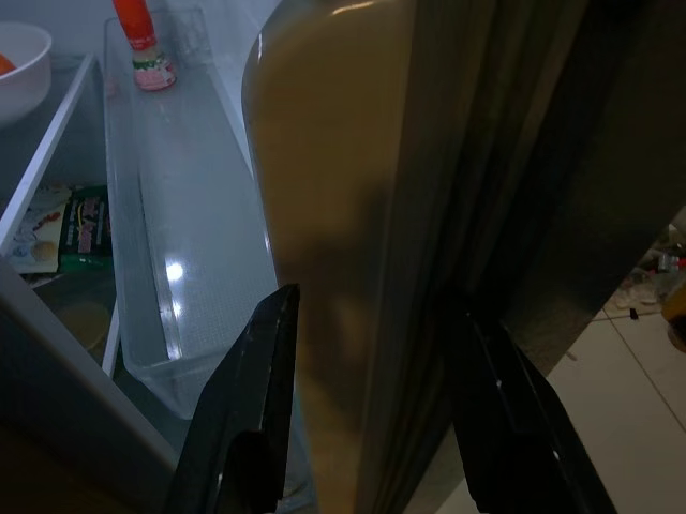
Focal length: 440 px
Not the pixel distance, the real one: how far is point (570, 324) from point (307, 153)?
A: 197 mm B: 93 mm
-> B
In the actual world, point (630, 377) is how far from point (583, 316)?
A: 1620 mm B: 824 mm
-> B
Point (307, 153) closer than 40 mm to the lens?
A: Yes B: No
-> B
Compute the depth of point (557, 334) in camera coordinates.
A: 279 mm B: 188 mm C: 127 mm D: 86 mm
-> C
